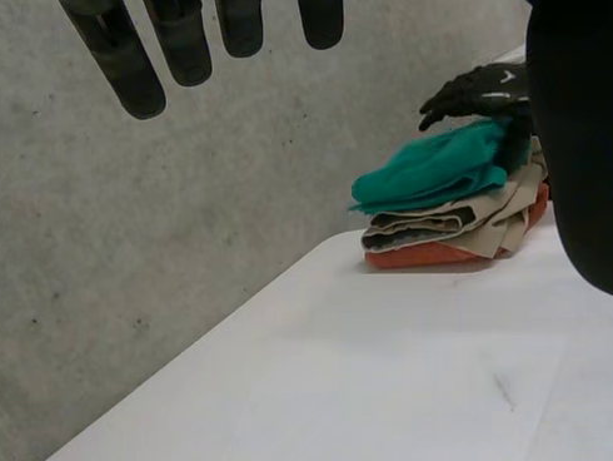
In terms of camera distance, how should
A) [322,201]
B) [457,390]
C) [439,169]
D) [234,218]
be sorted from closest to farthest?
[457,390], [439,169], [234,218], [322,201]

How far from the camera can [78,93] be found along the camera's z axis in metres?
0.688

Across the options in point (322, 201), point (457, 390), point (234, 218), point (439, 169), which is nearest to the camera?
point (457, 390)

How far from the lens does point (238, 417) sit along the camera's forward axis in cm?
52.1

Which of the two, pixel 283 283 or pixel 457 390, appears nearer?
pixel 457 390

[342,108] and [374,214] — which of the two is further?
[342,108]

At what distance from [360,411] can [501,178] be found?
317mm

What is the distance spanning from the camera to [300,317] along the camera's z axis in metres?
0.695

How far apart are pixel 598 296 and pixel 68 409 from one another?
0.633 metres

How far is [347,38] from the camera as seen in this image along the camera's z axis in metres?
1.137

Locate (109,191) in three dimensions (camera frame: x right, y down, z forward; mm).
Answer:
(-278, -56, 707)

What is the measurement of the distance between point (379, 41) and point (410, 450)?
1.084 metres

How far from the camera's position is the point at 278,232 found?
0.928 meters

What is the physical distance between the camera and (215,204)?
0.835 m

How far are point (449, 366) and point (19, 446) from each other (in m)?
0.511

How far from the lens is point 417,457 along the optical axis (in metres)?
0.370

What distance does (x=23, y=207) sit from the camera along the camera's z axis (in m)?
0.628

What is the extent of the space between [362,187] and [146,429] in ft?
1.286

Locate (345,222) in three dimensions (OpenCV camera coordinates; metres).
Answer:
(0.087, -0.018, 1.072)

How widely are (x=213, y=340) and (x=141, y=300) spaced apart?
12.0cm

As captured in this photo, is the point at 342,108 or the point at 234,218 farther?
the point at 342,108

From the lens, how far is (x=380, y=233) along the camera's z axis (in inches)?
26.87

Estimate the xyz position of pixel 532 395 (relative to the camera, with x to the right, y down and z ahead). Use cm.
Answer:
(17.8, 12.9, 37.9)
